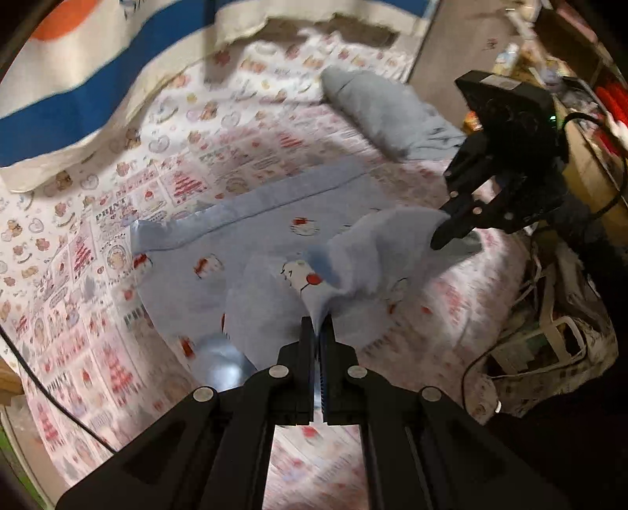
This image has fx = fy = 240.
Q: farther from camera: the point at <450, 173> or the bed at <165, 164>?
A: the bed at <165, 164>
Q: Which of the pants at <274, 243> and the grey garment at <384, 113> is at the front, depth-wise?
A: the pants
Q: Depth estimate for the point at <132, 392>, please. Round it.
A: approximately 14 centimetres
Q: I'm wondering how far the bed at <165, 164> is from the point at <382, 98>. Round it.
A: approximately 35 centimetres
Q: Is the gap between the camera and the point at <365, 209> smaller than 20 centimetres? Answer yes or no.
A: no
